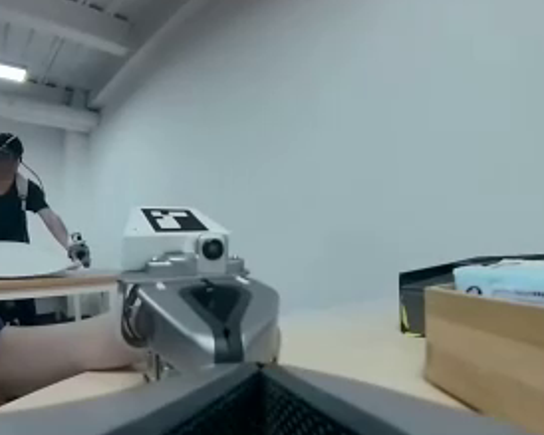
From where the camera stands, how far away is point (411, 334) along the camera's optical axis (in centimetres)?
35.7

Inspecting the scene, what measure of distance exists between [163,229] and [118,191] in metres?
2.82

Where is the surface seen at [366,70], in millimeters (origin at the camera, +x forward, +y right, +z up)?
(1172, 401, 620)

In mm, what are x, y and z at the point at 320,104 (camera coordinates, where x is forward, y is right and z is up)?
(1317, 224, 517)

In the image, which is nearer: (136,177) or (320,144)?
(320,144)

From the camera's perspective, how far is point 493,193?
2.906 feet

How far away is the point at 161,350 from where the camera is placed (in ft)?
0.52

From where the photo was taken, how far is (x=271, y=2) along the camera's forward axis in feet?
4.95

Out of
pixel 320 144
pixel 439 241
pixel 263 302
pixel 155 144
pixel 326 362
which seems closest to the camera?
pixel 263 302

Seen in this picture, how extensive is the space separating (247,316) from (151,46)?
2.84 metres

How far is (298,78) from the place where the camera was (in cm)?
139.4

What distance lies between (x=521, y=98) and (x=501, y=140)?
6.39 inches

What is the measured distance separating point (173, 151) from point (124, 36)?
57.36 inches

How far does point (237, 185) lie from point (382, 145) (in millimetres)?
815

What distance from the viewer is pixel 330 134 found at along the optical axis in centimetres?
128.8

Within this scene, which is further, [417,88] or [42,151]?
[42,151]

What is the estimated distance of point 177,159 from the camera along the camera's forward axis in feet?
6.64

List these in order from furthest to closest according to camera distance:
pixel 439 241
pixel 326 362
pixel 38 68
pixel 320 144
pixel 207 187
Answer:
pixel 38 68
pixel 207 187
pixel 320 144
pixel 439 241
pixel 326 362

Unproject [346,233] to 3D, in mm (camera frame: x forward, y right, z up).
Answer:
(1238, 312, -66)

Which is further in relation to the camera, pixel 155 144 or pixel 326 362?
pixel 155 144

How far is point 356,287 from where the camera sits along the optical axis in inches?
47.31

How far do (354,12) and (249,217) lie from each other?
1.13 m

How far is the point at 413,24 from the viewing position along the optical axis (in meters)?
1.03
